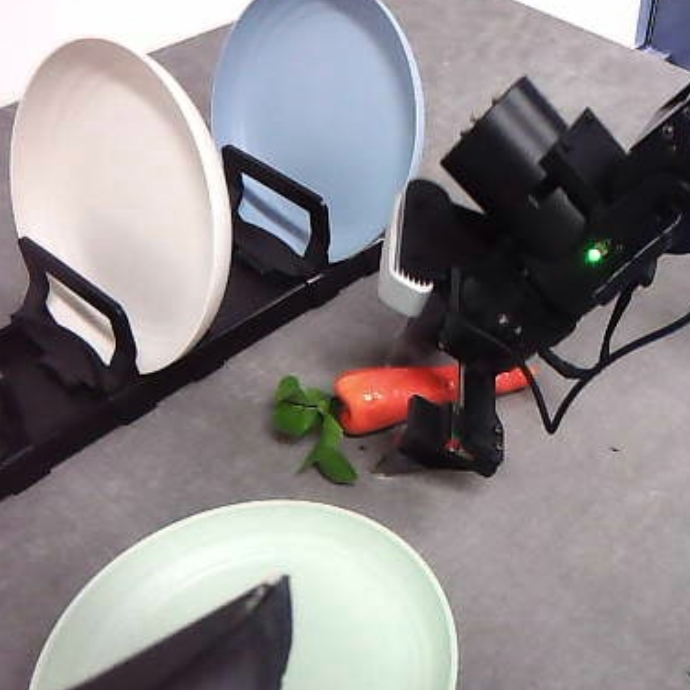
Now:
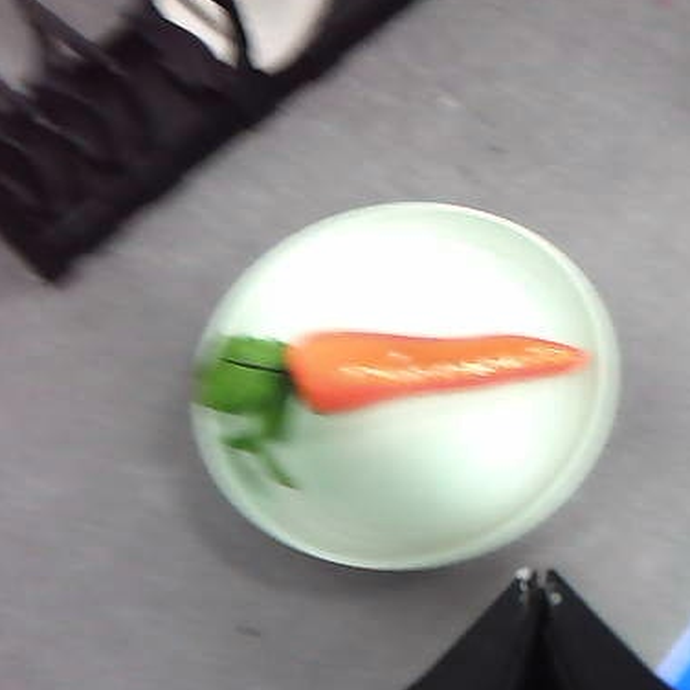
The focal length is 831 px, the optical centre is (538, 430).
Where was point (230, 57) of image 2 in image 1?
[117, 364]
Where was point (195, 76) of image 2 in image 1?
[79, 378]
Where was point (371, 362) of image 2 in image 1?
hidden
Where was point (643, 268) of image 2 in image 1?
[493, 565]
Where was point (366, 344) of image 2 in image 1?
hidden
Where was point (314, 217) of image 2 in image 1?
[181, 511]
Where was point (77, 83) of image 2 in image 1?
out of view
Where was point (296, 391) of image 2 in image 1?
out of view
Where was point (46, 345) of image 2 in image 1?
out of view
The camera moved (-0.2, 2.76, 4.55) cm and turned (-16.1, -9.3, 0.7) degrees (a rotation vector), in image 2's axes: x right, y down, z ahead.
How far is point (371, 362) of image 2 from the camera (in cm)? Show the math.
Same point in image 1: hidden, so can't triangulate
Depth ≈ 39.9 cm
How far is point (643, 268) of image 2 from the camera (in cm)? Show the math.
Same point in image 1: (493, 565)
Lens distortion: small
With the camera's turn undone = (493, 565) rotated by (16.1, 9.3, -0.7) degrees = (629, 329)
Disparity in y = 329 - 268 = 61 px
Pixels from centre = 329 - 430 = -101 px
Depth = (focal length * move down - pixels from centre * move ahead) / disparity = (831 * 2.76 - (-101) * 4.55) / 61 = (2293.56 - (-459.55)) / 61 = 2753.11 / 61 = 45.1 cm
